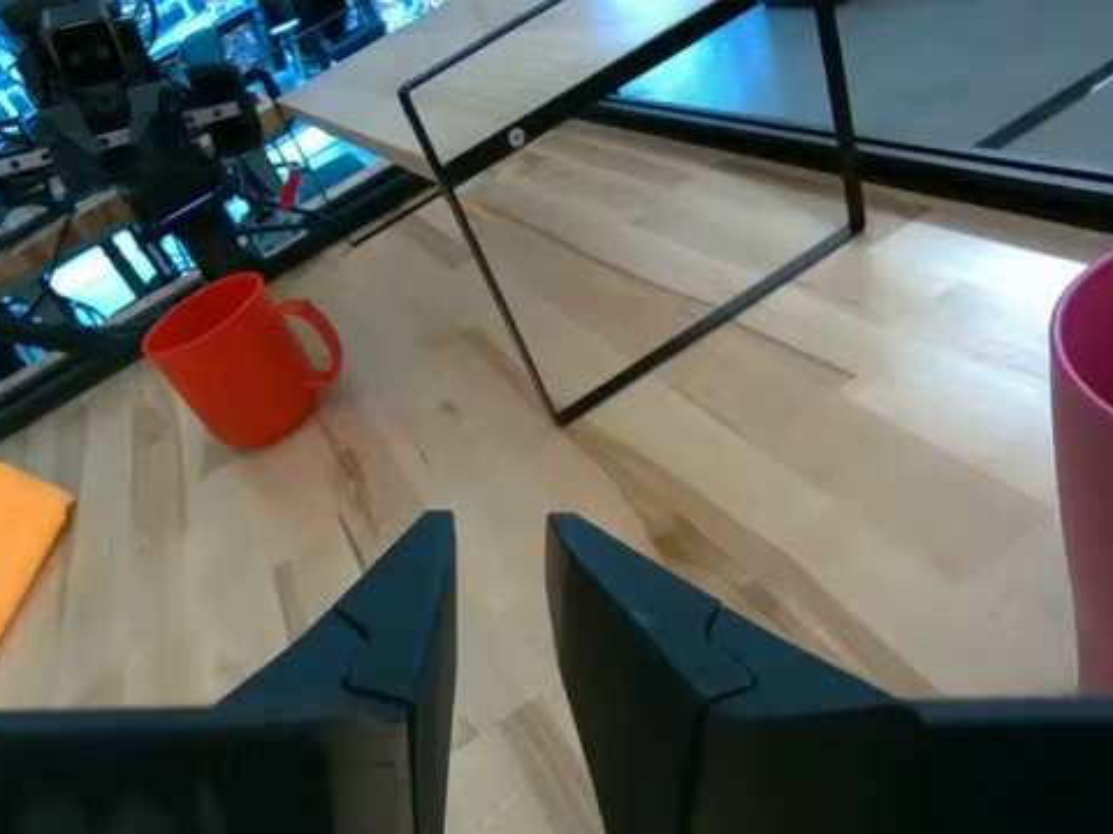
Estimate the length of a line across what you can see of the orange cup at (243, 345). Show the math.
Physical span ≈ 11.6 cm
Edge pixels: (198, 291), (305, 419)
Span in pixels = √((305 − 198)² + (419 − 291)²) = 167 px
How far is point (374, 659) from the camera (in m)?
0.064
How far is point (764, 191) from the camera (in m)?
0.484
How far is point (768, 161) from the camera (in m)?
0.510
